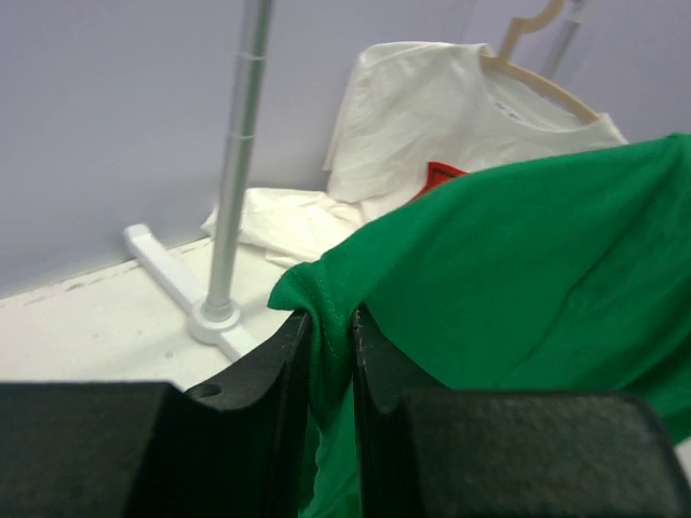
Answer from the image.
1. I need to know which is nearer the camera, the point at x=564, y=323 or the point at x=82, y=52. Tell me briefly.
The point at x=564, y=323 is closer to the camera.
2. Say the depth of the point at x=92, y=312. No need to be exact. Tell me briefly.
I'd estimate 482 millimeters.
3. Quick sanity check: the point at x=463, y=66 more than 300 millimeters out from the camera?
Yes
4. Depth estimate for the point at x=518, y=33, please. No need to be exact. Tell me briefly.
The camera is 525 millimeters from the point at x=518, y=33.
